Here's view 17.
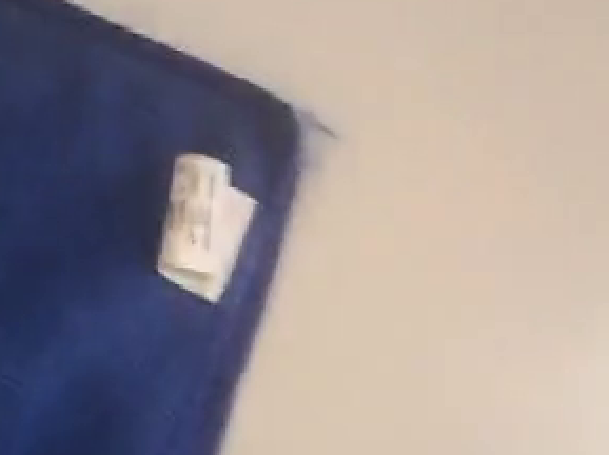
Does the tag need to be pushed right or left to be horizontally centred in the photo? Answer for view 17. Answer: Right
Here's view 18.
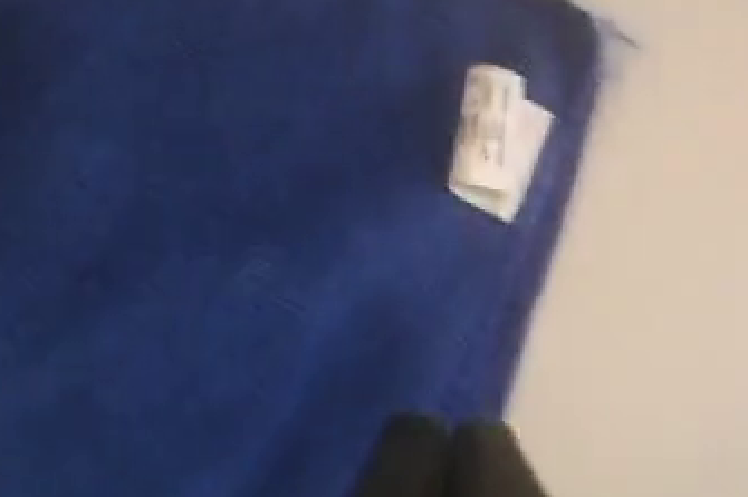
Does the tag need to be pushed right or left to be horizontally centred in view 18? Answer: Left
